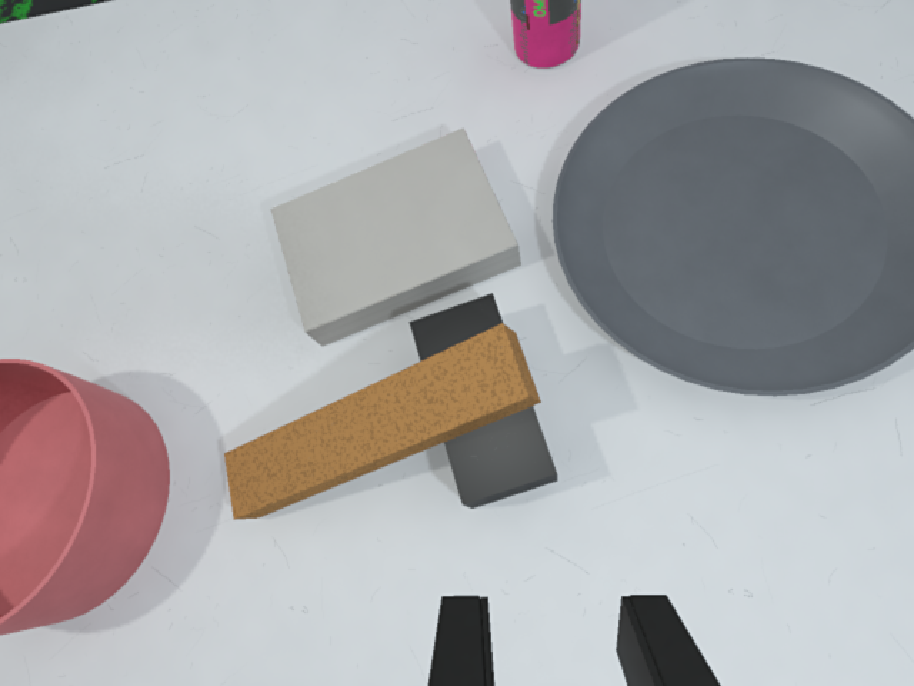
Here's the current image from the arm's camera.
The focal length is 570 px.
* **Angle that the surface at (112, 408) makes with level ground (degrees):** 88
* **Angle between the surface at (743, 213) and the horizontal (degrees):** 0
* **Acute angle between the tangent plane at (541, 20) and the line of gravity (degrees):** 0
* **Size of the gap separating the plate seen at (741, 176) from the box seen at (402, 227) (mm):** 24
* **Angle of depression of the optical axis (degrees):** 69
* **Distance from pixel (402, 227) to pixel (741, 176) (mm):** 240
